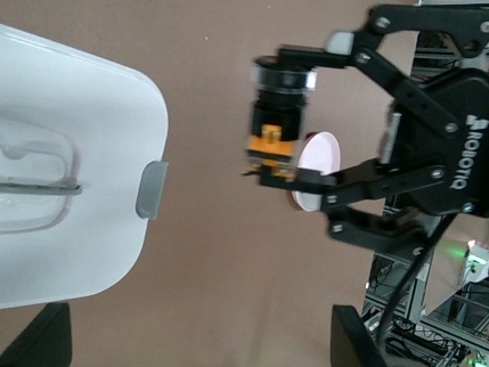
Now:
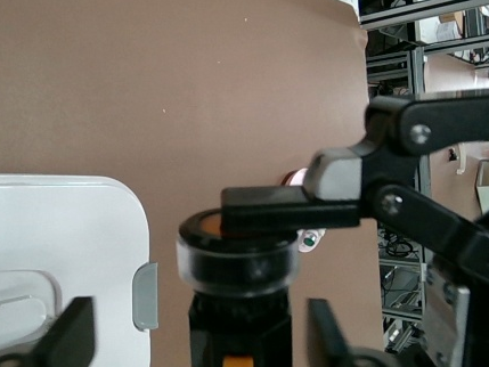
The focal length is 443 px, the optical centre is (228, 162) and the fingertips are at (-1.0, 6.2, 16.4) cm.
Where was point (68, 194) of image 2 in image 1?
[104, 75]
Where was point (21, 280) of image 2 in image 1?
[49, 138]
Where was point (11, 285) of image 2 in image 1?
[40, 139]
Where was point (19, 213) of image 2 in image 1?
[59, 79]
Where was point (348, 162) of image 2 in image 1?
[344, 34]
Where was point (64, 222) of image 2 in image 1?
[95, 100]
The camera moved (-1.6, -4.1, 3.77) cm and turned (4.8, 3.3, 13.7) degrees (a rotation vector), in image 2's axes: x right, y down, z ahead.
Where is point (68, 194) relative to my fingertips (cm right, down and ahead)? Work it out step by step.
In image 1: (104, 75)
Lens distortion: small
Corrected for the turn = (104, 75) rotated by (-4.8, -3.3, -13.7) degrees = (65, 146)
Shift in y = 146 - 194 = -48 px
Pixels from centre = 146 - 162 = -16 px
Depth = (focal length · move down - pixels from centre · move ahead) / shift = (443 · (-4.1) - (-16) · 3.77) / (-48) = (-1816.3 - (-60.32)) / (-48) = -1755.98 / (-48) = 36.6 cm
Right of the camera = (x - centre x) · depth / focal length = (68 - 228) · 36.6 / 443 = -13.2 cm
Down from the camera = (y - centre y) · depth / focal length = (194 - 162) · 36.6 / 443 = 2.6 cm
From the fingertips = (right, down, depth) - fingertips = (-13.2, 2.6, 36.6) - (-1.0, 6.2, 16.4) = (-12.2, -3.6, 20.2) cm
Would the fingertips close on that exact spot? no
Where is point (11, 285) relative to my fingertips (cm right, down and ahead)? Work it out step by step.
In image 1: (40, 139)
Lens distortion: small
Corrected for the turn = (40, 139) rotated by (-4.8, -3.3, -13.7) degrees = (13, 225)
Shift in y = 225 - 285 = -60 px
Pixels from centre = 225 - 162 = 63 px
Depth = (focal length · move down - pixels from centre · move ahead) / shift = (443 · (-4.1) - 63 · 3.77) / (-60) = (-1816.3 - 237.51) / (-60) = -2053.81 / (-60) = 34.2 cm
Right of the camera = (x - centre x) · depth / focal length = (11 - 228) · 34.2 / 443 = -16.8 cm
Down from the camera = (y - centre y) · depth / focal length = (285 - 162) · 34.2 / 443 = 9.5 cm
From the fingertips = (right, down, depth) - fingertips = (-16.8, 9.5, 34.2) - (-1.0, 6.2, 16.4) = (-15.8, 3.3, 17.8) cm
Would the fingertips close on that exact spot? no
